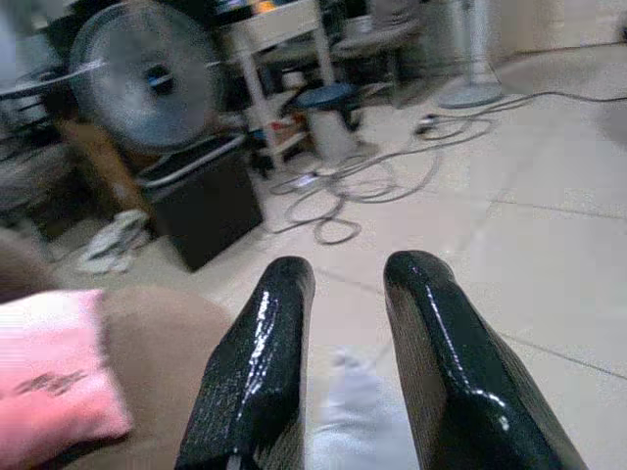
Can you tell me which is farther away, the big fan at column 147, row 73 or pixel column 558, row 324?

The big fan at column 147, row 73.

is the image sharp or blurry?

It's blurry, especially in the background.

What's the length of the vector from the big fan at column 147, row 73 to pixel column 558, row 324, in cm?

About 131.4 centimetres apart.

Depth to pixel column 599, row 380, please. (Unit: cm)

It's 76.6 centimetres away.

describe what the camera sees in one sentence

Two dark gripper fingers point out over a pale tiled floor with loose cables, a round fan and a black box-like container to the left, and a pink item on a brown surface at the left edge.

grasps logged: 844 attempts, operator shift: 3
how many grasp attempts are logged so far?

844 attempts

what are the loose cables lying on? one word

floor

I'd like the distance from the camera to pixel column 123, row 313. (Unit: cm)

Depth: 65.5 centimetres.

